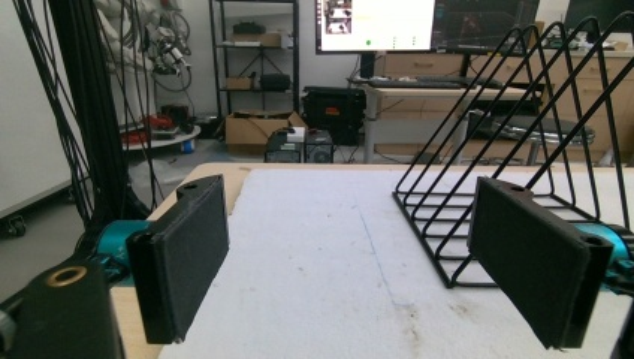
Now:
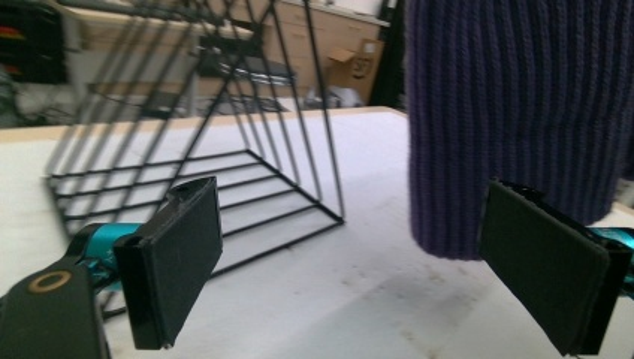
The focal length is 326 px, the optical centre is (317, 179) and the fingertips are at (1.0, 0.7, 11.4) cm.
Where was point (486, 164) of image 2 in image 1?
out of view
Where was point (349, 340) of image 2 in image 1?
out of view
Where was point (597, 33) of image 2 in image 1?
out of view
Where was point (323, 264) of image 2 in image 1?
out of view
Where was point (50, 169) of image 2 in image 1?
[397, 188]
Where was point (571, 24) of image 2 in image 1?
out of view
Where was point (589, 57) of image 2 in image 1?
out of view
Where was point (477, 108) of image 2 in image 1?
out of view
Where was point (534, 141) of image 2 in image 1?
out of view
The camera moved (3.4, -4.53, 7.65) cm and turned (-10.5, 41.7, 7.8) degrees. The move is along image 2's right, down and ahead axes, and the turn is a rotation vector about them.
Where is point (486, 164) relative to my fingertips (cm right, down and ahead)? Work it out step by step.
Same point in image 1: out of view, so can't triangulate
Depth ≈ 17.2 cm
Right of the camera = (x − centre x) × depth ÷ focal length = (486 − 317) × 17.2 ÷ 326 = 8.9 cm
Down from the camera = (y − centre y) × depth ÷ focal length = (164 − 179) × 17.2 ÷ 326 = -0.8 cm
From the fingertips = (right, down, depth) − fingertips = (8.9, -0.8, 17.2) − (1.0, 0.7, 11.4) = (7.9, -1.5, 5.8) cm
Between the fingers? no
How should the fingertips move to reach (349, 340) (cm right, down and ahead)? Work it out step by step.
Same point in image 1: out of view, so can't triangulate
Depth ≈ 19.0 cm
Right of the camera = (x − centre x) × depth ÷ focal length = (349 − 317) × 19.0 ÷ 326 = 1.9 cm
Down from the camera = (y − centre y) × depth ÷ focal length = (340 − 179) × 19.0 ÷ 326 = 9.4 cm
From the fingertips = (right, down, depth) − fingertips = (1.9, 9.4, 19.0) − (1.0, 0.7, 11.4) = (0.9, 8.7, 7.6) cm
Between the fingers? no
